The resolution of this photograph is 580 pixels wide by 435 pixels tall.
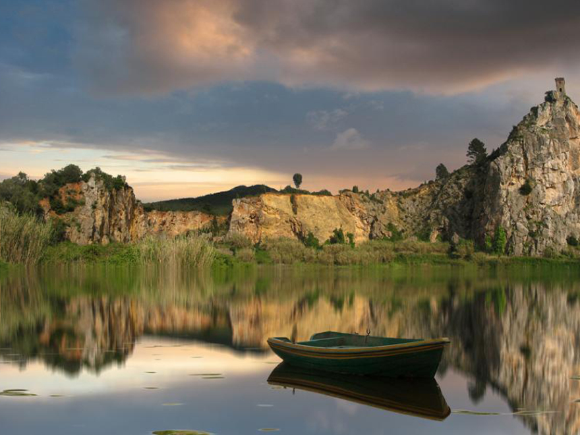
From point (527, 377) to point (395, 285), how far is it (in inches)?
1264

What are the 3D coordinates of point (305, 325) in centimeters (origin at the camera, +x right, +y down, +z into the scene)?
(65, 451, 2588)

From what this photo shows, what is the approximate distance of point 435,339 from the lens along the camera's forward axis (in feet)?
45.5

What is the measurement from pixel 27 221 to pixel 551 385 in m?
67.5

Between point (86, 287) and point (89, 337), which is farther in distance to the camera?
point (86, 287)

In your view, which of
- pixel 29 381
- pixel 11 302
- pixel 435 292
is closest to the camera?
pixel 29 381

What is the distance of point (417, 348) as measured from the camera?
14.0 meters

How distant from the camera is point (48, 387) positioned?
48.1ft

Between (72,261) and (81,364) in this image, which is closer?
(81,364)

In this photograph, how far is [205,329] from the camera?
82.1 ft

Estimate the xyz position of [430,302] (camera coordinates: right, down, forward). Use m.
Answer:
(7.74, 4.69, 33.83)

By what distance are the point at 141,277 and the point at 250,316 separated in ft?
104

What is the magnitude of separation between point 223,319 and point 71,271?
45.9 meters

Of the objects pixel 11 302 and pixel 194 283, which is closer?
pixel 11 302

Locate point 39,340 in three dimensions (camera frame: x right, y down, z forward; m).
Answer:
(-8.68, 4.26, 21.62)

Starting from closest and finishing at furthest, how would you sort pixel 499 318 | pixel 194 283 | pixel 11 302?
1. pixel 499 318
2. pixel 11 302
3. pixel 194 283

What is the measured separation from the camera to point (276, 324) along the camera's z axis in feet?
85.7

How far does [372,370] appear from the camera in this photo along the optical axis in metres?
14.8

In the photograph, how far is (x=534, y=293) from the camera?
41.5 metres

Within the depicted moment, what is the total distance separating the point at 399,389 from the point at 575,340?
37.3 ft

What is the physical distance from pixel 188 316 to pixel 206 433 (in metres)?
18.3

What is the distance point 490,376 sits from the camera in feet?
52.5

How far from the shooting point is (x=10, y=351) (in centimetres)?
1939
